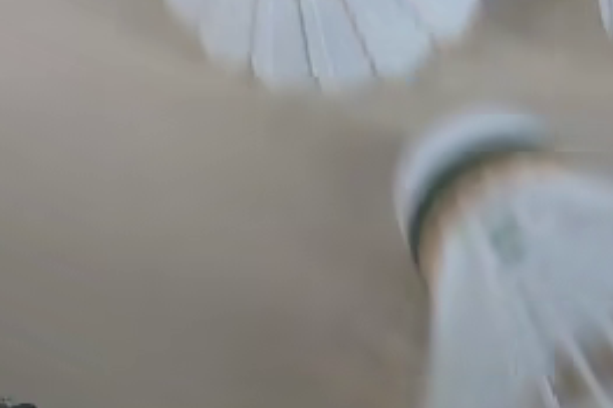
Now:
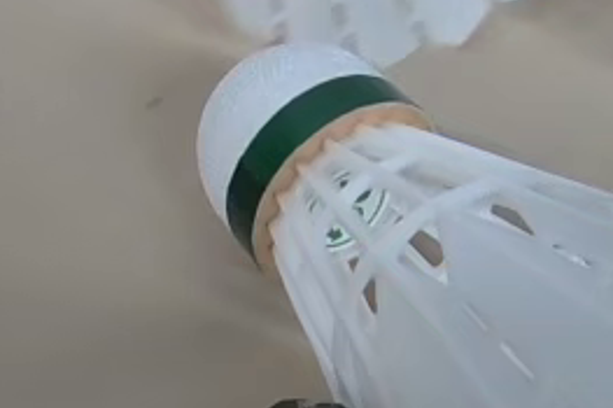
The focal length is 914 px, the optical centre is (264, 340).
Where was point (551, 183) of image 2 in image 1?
moved
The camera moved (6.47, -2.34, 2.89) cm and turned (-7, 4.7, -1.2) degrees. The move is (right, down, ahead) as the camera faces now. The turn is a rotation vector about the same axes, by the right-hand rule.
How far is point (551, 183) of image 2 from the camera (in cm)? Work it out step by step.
In image 1: it moved, so can't triangulate
Depth ≈ 9.6 cm
